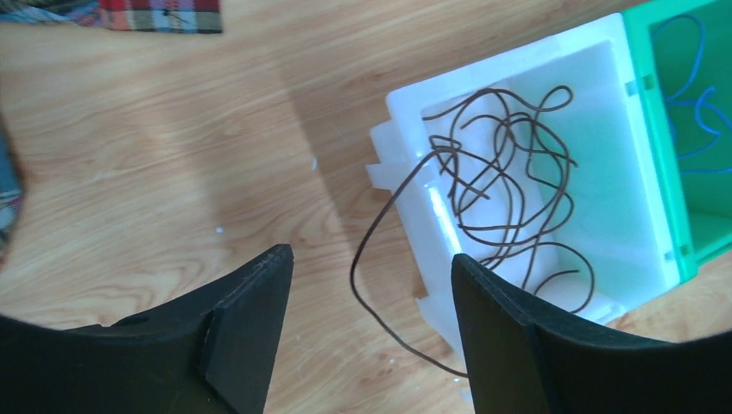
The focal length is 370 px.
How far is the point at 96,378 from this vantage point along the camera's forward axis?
51 millimetres

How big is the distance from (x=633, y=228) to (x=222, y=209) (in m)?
0.22

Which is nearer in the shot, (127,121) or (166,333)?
(166,333)

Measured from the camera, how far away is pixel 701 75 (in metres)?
0.23

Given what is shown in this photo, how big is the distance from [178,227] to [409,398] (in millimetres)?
180

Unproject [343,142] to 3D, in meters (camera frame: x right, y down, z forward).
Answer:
(-0.017, -0.040, 0.219)

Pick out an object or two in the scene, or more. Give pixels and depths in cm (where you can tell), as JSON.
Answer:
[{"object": "white bin", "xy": [518, 68], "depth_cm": 15.7}, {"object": "dark brown cable", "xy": [506, 172]}]

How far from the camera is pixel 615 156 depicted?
18.9 cm

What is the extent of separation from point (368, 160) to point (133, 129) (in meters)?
0.12

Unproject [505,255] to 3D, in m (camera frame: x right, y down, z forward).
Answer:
(0.088, 0.030, 0.248)

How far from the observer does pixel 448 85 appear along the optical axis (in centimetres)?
14.9

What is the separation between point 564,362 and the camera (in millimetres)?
62

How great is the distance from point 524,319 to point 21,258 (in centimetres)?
23.0

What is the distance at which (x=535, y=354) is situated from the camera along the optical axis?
7.3 centimetres

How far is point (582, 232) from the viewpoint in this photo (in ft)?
0.76

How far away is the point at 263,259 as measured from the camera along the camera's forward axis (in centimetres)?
12.8

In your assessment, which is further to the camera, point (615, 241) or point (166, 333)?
point (615, 241)

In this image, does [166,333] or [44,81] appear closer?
[166,333]
